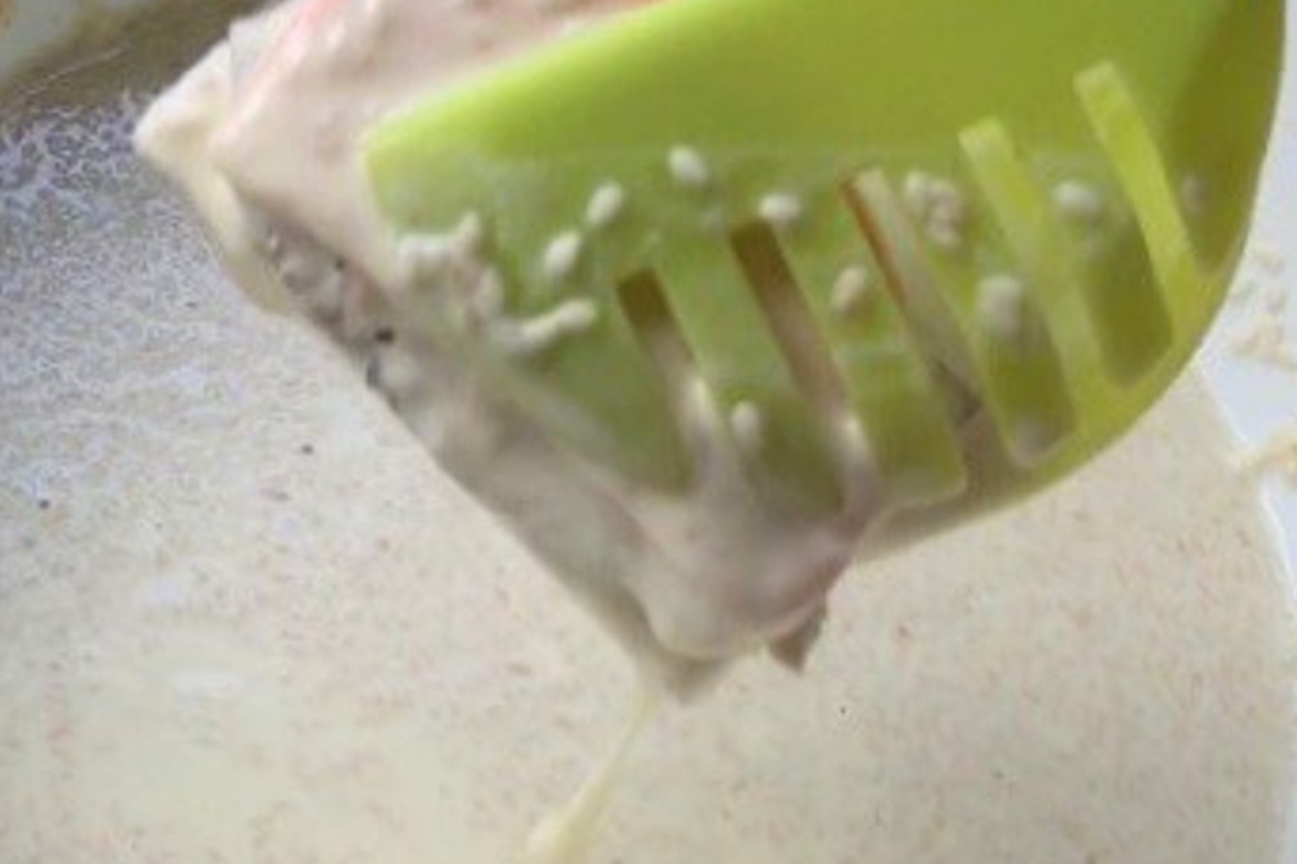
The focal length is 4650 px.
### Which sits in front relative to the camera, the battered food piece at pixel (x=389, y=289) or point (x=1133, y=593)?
Should be the battered food piece at pixel (x=389, y=289).

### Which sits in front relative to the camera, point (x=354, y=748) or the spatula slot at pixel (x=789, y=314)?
Should be the spatula slot at pixel (x=789, y=314).

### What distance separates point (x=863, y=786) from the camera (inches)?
I'd say 19.9 inches.

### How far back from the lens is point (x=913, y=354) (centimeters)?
About 41.0 centimeters.

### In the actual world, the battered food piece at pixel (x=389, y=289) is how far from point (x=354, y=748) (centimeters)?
About 10.0 centimeters, straight-line.

